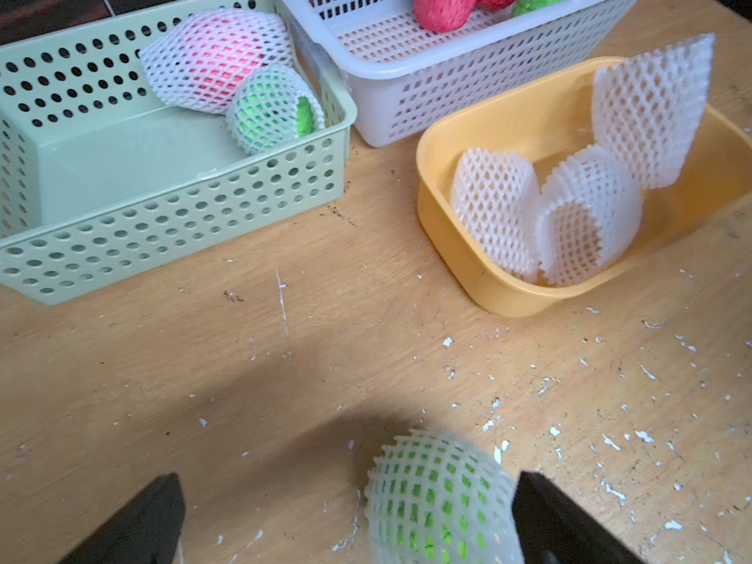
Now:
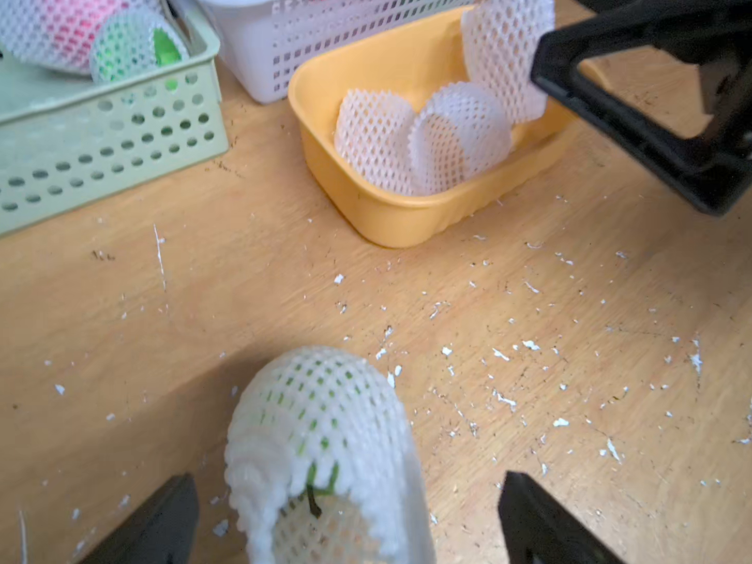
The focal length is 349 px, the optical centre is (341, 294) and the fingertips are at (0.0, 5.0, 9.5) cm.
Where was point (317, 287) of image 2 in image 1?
[427, 349]
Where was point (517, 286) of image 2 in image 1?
[632, 369]
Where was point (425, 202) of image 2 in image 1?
[553, 294]
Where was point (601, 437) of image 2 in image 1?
[717, 548]
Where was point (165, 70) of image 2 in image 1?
[308, 139]
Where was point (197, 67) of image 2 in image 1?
[334, 134]
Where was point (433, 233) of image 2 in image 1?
[547, 306]
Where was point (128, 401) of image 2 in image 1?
[259, 441]
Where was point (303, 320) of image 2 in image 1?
[414, 381]
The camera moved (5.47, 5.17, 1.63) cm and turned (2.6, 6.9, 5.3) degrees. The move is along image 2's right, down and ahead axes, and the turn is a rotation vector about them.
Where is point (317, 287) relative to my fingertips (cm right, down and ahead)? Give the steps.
Match in image 1: (427, 349)
Lens distortion: small
Corrected for the turn = (427, 349) rotated by (-2.6, -6.9, -5.3) degrees = (389, 358)
Shift in x = 389 − 317 = 72 px
Pixels from centre = 389 − 341 = 48 px
Depth = (focal length × move right − pixels from centre × move ahead) ÷ shift = (349 × 5.47 − 48 × 1.63) ÷ 72 = (1909.03 − 78.24) ÷ 72 = 1830.79 ÷ 72 = 25.4 cm
Right of the camera = (x − centre x) × depth ÷ focal length = (317 − 341) × 25.4 ÷ 349 = -1.7 cm
Down from the camera = (y − centre y) × depth ÷ focal length = (287 − 294) × 25.4 ÷ 349 = -0.5 cm
Offset = (right, down, depth) − fingertips = (-1.7, -0.5, 25.4) − (0.0, 5.0, 9.5) = (-1.7, -5.5, 15.9) cm
Is that point where the fingertips would close? no
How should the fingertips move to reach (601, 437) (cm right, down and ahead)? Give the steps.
Match in image 1: (717, 548)
Lens distortion: small, but non-square pixels can throw off triangulation
Estimated depth ≈ 21.9 cm
Right of the camera ≈ 16.3 cm
Down from the camera ≈ 8.4 cm
Offset = (right, down, depth) − fingertips = (16.3, 8.4, 21.9) − (0.0, 5.0, 9.5) = (16.3, 3.4, 12.4) cm
Is that point where the fingertips would close? no
